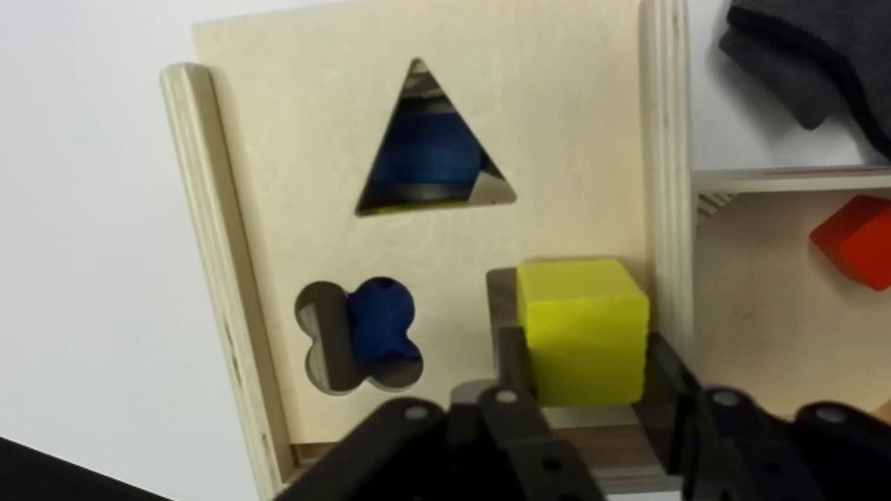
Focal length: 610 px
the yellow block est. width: 3.2 centimeters
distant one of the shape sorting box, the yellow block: The shape sorting box
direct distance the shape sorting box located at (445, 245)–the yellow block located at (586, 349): 5.4 centimeters
